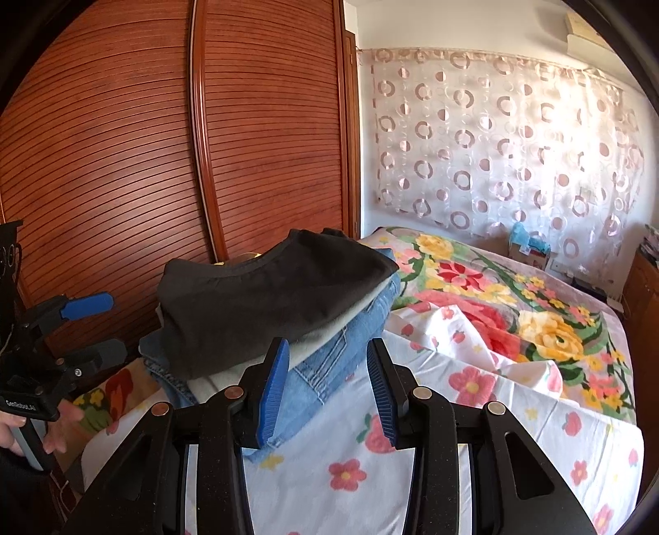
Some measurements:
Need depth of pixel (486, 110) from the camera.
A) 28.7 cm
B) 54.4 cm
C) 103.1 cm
C) 103.1 cm
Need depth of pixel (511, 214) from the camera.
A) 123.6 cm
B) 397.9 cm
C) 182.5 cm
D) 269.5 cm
A) 123.6 cm
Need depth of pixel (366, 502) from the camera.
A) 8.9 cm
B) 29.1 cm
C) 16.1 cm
C) 16.1 cm
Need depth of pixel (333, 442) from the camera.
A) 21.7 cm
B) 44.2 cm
A) 21.7 cm
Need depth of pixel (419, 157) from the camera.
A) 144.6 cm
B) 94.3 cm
A) 144.6 cm
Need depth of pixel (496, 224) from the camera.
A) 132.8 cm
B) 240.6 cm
A) 132.8 cm
